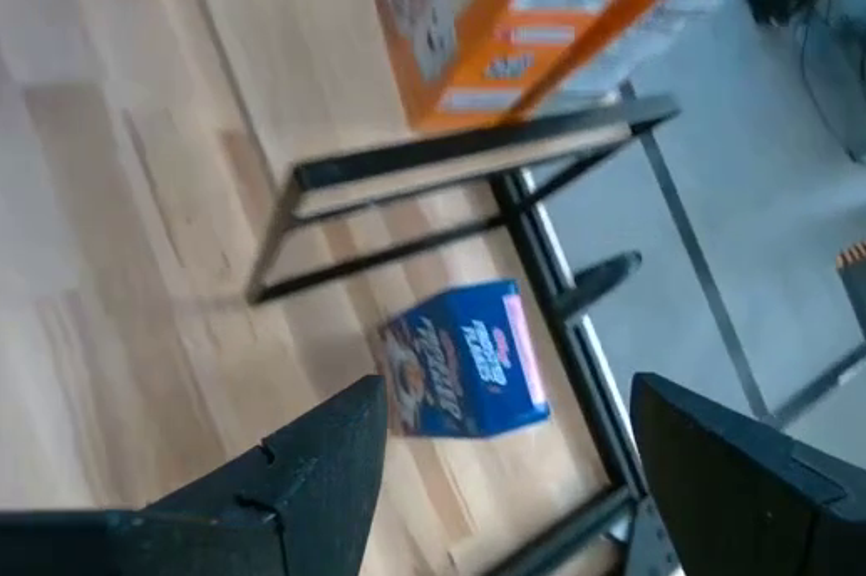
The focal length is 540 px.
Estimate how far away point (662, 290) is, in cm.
174.0
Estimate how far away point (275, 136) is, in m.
0.210
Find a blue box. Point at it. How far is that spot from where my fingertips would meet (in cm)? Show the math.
Where the fingertips would meet: at (515, 395), depth ≈ 10.9 cm
Blue box: at (459, 369), depth ≈ 26.2 cm
Forward = object depth - fingertip depth = 26.2 - 10.9 = 15.3 cm
Right of the fingertips ≈ -1.2 cm
Down from the fingertips ≈ 1.4 cm
Straight-line distance = sqrt(forward^2 + right^2 + down^2) = sqrt(15.3^2 + (-1.2)^2 + 1.4^2) = 15.4 cm
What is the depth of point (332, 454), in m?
0.075
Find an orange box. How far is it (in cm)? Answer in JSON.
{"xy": [474, 49], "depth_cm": 18.4}
